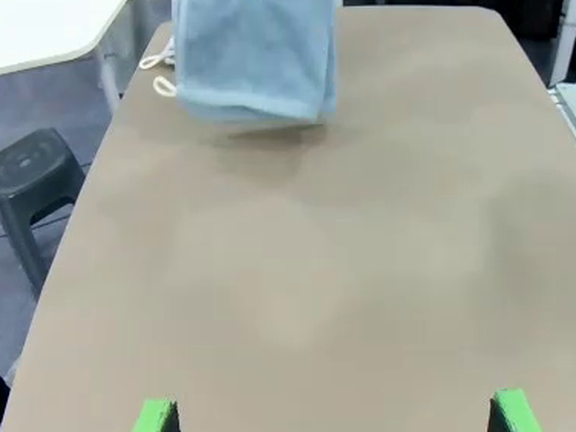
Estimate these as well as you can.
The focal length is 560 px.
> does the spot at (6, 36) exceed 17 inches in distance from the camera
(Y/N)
Y
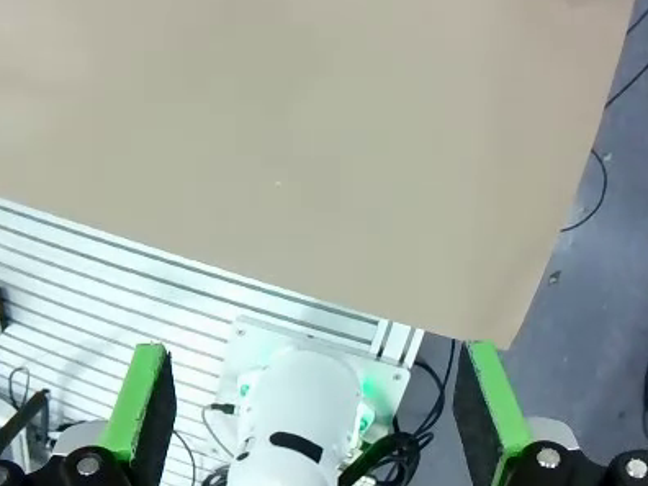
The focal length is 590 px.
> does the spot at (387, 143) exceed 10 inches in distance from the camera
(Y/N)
Y
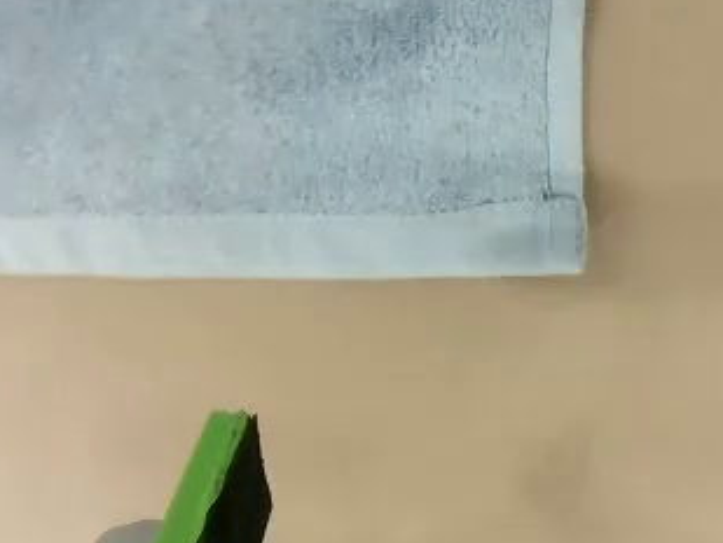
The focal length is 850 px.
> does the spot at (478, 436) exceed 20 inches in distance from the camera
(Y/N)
N
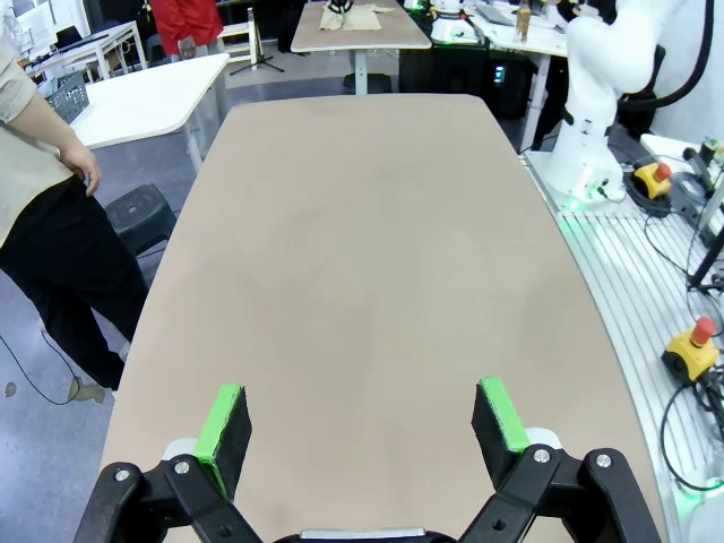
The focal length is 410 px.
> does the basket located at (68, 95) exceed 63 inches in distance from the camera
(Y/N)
N
